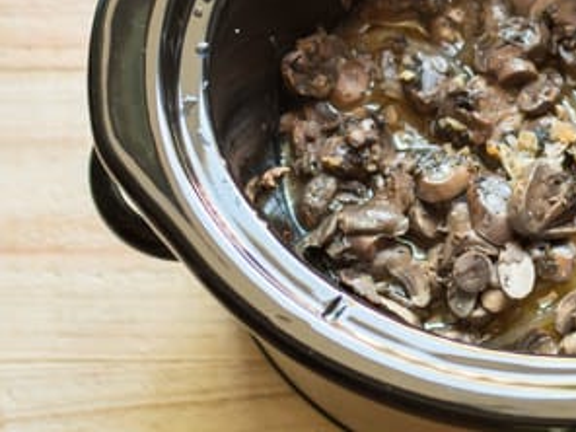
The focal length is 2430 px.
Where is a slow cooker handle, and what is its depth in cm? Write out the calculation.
Pixel: (123, 213)
Edge pixels: (90, 152), (170, 259)
Size in the image = sqrt((170 - 90)^2 + (259 - 152)^2) = 134 px
True size: about 4.4 cm
Distance from the camera = focal length * true size / size in the image = 2430 * 4.4 / 134 = 79.8 cm
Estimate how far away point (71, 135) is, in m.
0.907
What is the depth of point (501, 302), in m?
0.815
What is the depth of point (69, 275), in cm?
87.9
